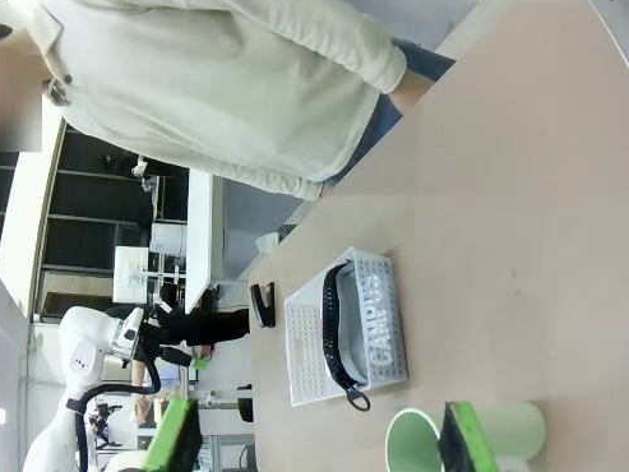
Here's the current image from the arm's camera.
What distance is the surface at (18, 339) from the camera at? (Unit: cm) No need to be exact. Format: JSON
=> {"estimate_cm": 450}
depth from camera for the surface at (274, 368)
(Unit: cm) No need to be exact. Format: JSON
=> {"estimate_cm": 112}
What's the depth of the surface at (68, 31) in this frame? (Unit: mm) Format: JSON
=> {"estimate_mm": 637}
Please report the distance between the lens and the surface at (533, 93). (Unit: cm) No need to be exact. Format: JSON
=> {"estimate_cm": 47}
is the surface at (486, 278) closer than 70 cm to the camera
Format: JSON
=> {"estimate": true}
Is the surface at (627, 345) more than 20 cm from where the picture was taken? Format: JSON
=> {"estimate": true}
